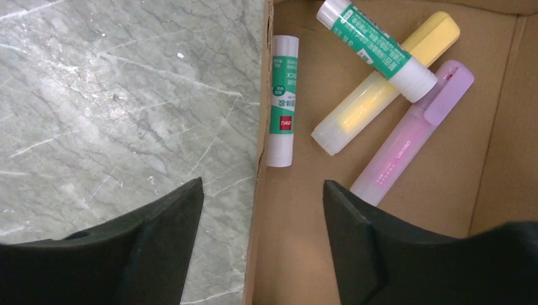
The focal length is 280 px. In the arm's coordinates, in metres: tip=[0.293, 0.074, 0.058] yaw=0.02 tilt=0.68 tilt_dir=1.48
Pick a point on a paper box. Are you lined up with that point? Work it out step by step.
Paper box: at (464, 190)
Spot straight below the gripper: (260, 164)
Gap right in the picture ≈ 0.165 m
Gap up in the picture ≈ -0.025 m
Picture right, in the arm's axes = (cos(yaw), sin(yaw)) = (cos(0.02), sin(0.02)) = (1.000, 0.020)
Picture up, in the arm's axes = (-sin(yaw), cos(yaw)) = (-0.020, 1.000)
Move = gap right × picture right + gap up × picture up = 0.165 × (1.000, 0.020) + (-0.025) × (-0.020, 1.000) = (0.166, -0.022) m
Goal = tip + move = (0.293, 0.074) + (0.166, -0.022) = (0.459, 0.052) m
Length of the move = √(0.166² + (-0.022)²) = 0.167 m
Lined up (within 0.02 m)? 0.167 ≥ 0.02, so no
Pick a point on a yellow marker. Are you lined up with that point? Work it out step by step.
Yellow marker: at (436, 35)
Spot straight below the gripper: (260, 164)
Gap right in the picture ≈ 0.112 m
Gap up in the picture ≈ 0.086 m
Picture right, in the arm's axes = (cos(yaw), sin(yaw)) = (cos(0.02), sin(0.02)) = (1.000, 0.020)
Picture up, in the arm's axes = (-sin(yaw), cos(yaw)) = (-0.020, 1.000)
Move = gap right × picture right + gap up × picture up = 0.112 × (1.000, 0.020) + 0.086 × (-0.020, 1.000) = (0.110, 0.088) m
Goal = tip + move = (0.293, 0.074) + (0.110, 0.088) = (0.403, 0.162) m
Length of the move = √(0.110² + 0.088²) = 0.141 m
Lined up (within 0.02 m)? 0.141 ≥ 0.02, so no
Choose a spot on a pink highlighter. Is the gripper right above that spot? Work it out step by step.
Pink highlighter: at (426, 114)
Spot straight below the gripper: (260, 164)
Gap right in the picture ≈ 0.112 m
Gap up in the picture ≈ 0.037 m
Picture right, in the arm's axes = (cos(yaw), sin(yaw)) = (cos(0.02), sin(0.02)) = (1.000, 0.020)
Picture up, in the arm's axes = (-sin(yaw), cos(yaw)) = (-0.020, 1.000)
Move = gap right × picture right + gap up × picture up = 0.112 × (1.000, 0.020) + 0.037 × (-0.020, 1.000) = (0.111, 0.039) m
Goal = tip + move = (0.293, 0.074) + (0.111, 0.039) = (0.404, 0.113) m
Length of the move = √(0.111² + 0.039²) = 0.118 m
Lined up (within 0.02 m)? 0.118 ≥ 0.02, so no
